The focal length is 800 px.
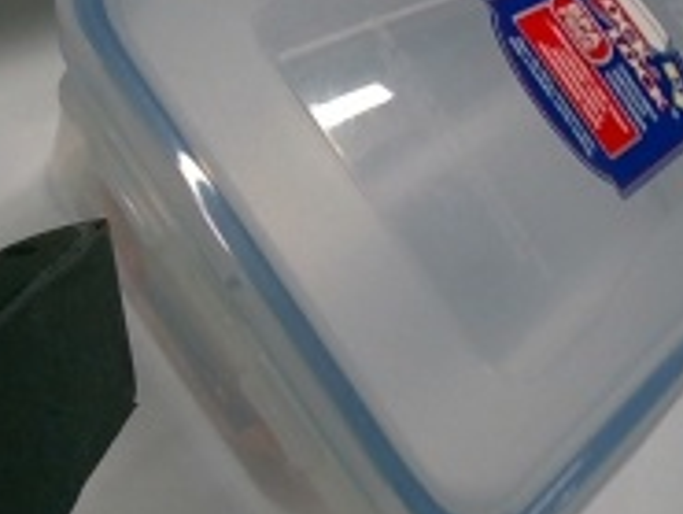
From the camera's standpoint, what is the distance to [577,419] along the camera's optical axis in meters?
0.140

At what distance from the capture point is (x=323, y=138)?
0.452 ft

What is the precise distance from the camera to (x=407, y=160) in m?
0.143

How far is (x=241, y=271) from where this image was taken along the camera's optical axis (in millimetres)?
124

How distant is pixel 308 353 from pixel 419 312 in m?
0.021

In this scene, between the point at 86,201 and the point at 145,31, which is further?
the point at 86,201

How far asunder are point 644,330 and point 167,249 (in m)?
0.092

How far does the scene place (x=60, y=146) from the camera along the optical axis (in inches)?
7.57

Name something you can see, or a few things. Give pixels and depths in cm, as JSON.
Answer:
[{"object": "container", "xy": [463, 190], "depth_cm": 14.6}]

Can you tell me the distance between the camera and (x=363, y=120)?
14.2 cm

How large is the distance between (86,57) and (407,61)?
0.186 ft

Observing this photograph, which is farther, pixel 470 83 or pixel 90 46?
pixel 470 83

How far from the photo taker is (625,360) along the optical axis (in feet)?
0.494

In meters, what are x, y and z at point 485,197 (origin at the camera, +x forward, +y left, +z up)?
(0.148, -0.027, 0.011)

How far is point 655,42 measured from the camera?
187mm

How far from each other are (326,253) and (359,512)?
42 mm

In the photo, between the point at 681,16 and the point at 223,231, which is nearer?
the point at 223,231

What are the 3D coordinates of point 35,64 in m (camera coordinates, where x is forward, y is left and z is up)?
(0.197, 0.071, 0.045)
